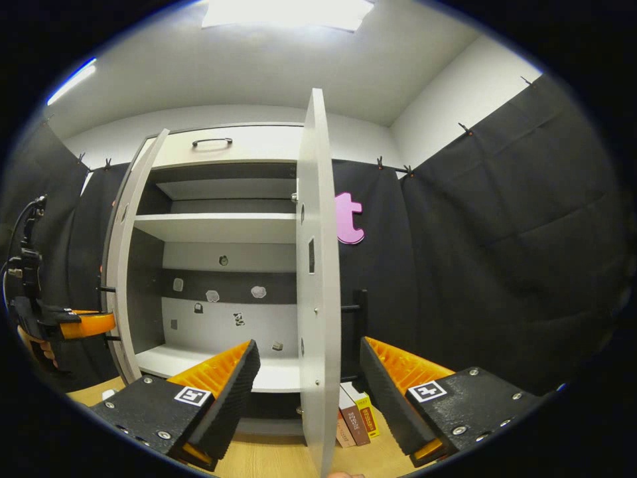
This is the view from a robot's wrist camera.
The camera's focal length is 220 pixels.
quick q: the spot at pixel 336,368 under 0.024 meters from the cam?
No.
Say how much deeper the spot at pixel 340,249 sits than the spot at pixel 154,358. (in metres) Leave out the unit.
0.195
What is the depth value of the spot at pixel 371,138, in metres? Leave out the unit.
0.644
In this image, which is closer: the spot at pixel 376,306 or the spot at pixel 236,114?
spot at pixel 376,306
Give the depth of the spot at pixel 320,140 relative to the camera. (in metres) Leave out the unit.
0.074
